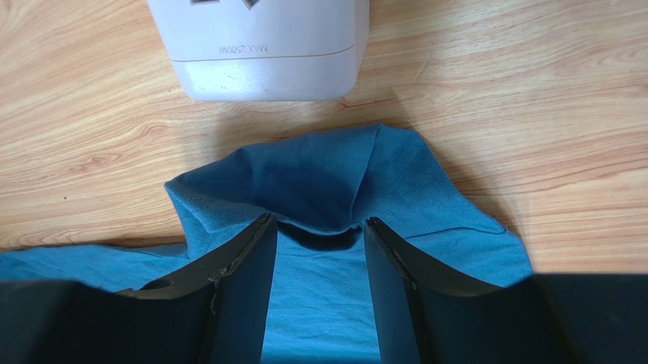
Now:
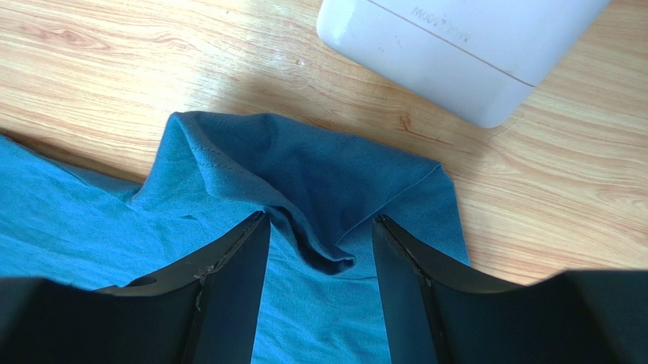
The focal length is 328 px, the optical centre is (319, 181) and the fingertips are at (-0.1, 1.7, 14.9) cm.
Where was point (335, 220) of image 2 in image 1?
[336, 209]
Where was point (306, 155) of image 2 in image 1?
[276, 168]
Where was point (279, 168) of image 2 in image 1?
[264, 187]
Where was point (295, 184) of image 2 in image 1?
[282, 193]
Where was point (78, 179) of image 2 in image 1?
[155, 256]
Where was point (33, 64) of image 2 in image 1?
[90, 190]
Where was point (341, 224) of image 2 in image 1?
[343, 210]
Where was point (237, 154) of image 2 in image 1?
[225, 192]
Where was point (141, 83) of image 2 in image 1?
[152, 169]
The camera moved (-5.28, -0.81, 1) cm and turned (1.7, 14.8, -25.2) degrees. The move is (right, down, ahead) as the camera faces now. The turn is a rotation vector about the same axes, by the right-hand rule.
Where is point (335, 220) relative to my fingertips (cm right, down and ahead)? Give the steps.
Match in image 1: (336, 209)
Lens distortion: small
Without the rotation = (336, 209) rotated by (-1.7, -14.8, 25.2) degrees = (237, 205)
Shift in x = 237 - 335 = -98 px
Pixels from centre = 237 - 319 = -82 px
Depth = (focal length × move right - pixels from centre × move ahead) / shift = (328 × (-5.28) - (-82) × 1) / (-98) = (-1731.84 - (-82)) / (-98) = -1649.84 / (-98) = 16.8 cm
Right of the camera = (x - centre x) × depth / focal length = (335 - 319) × 16.8 / 328 = 0.8 cm
Down from the camera = (y - centre y) × depth / focal length = (220 - 181) × 16.8 / 328 = 2.0 cm
Offset = (right, down, depth) - fingertips = (0.8, 2.0, 16.8) - (-0.1, 1.7, 14.9) = (0.9, 0.3, 1.9) cm
Is that point where the fingertips would close? maybe
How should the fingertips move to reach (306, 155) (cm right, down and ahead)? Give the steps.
Match in image 1: (276, 168)
Lens distortion: small
Without the rotation = (276, 168) rotated by (-1.7, -14.8, 25.2) degrees = (196, 140)
Shift in x = 196 - 306 = -110 px
Pixels from centre = 196 - 319 = -123 px
Depth = (focal length × move right - pixels from centre × move ahead) / shift = (328 × (-5.28) - (-123) × 1) / (-110) = (-1731.84 - (-123)) / (-110) = -1608.84 / (-110) = 14.6 cm
Right of the camera = (x - centre x) × depth / focal length = (306 - 319) × 14.6 / 328 = -0.6 cm
Down from the camera = (y - centre y) × depth / focal length = (155 - 181) × 14.6 / 328 = -1.2 cm
Offset = (right, down, depth) - fingertips = (-0.6, -1.2, 14.6) - (-0.1, 1.7, 14.9) = (-0.5, -2.9, -0.3) cm
Is that point where the fingertips would close? no
